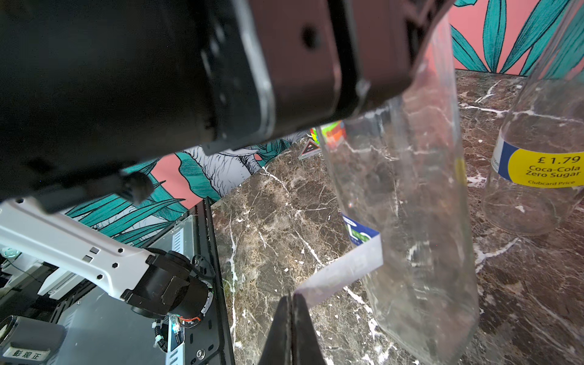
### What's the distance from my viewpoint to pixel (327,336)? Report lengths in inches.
Roughly 11.1 in.

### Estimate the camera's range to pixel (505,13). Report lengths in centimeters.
Somewhere near 39.3 cm.

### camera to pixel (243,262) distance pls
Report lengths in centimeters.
Close to 42.3 cm.

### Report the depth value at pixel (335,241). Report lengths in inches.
14.2 in or so.

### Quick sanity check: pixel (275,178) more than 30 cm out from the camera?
yes

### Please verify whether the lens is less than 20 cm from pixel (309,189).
no

